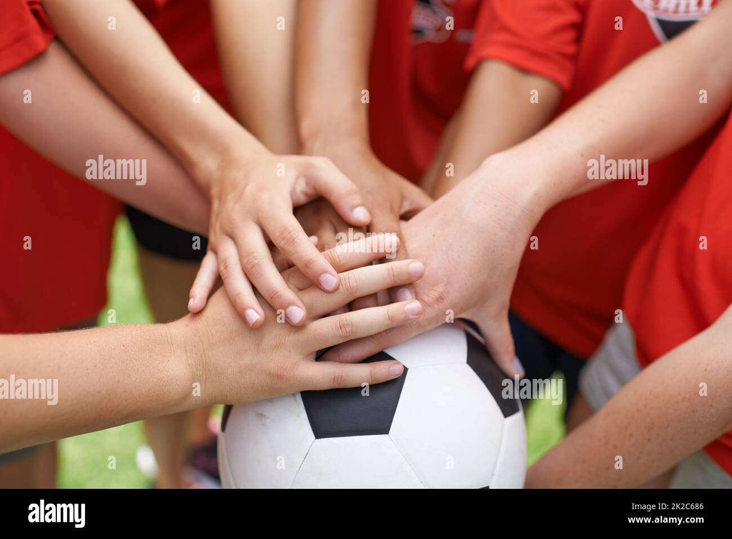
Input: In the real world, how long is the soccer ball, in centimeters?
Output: It's about 21.5 cm long.
